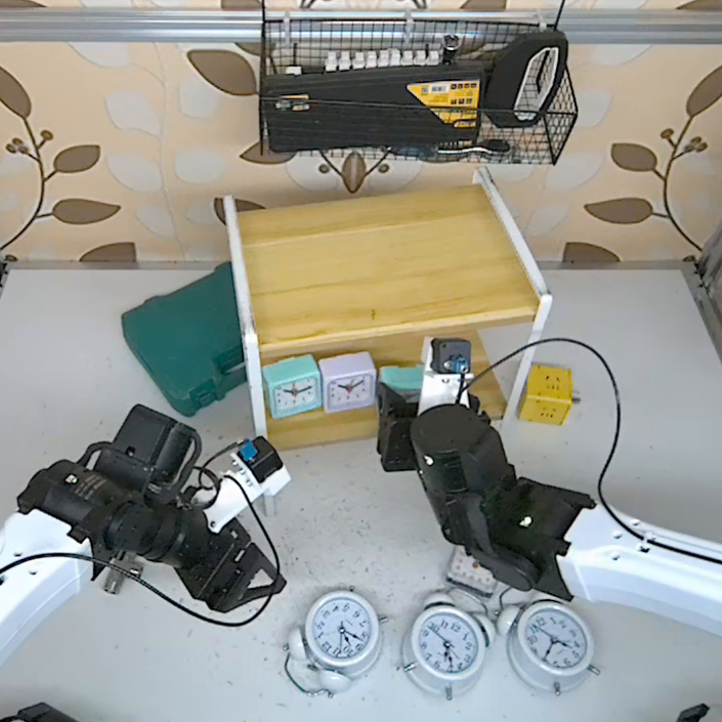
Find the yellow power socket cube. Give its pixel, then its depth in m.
(549, 396), 1.002 m
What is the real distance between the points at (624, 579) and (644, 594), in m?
0.016
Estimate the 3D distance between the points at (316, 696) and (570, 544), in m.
0.373
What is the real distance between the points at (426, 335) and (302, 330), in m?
0.119
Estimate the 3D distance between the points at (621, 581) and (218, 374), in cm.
61.4
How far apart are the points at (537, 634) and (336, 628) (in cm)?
21.9
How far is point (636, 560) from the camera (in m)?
0.542
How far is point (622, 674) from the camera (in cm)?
81.7
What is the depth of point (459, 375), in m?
0.672
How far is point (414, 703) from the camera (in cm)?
81.8
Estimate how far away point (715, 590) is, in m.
0.504
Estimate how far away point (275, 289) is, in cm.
74.7
